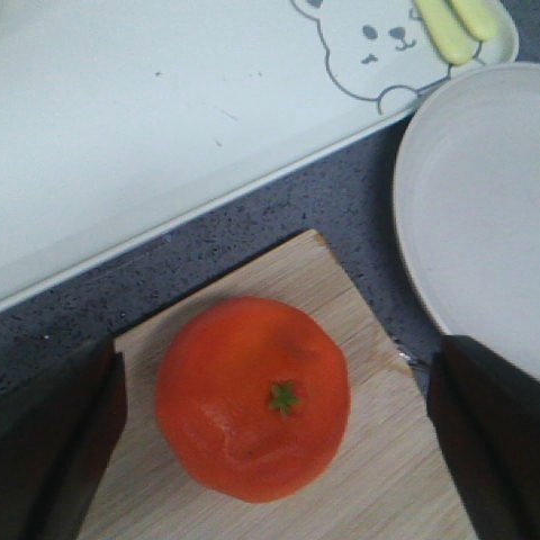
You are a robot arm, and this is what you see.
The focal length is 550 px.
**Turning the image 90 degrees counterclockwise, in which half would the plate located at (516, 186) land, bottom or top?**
Top

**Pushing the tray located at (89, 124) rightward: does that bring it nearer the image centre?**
Yes

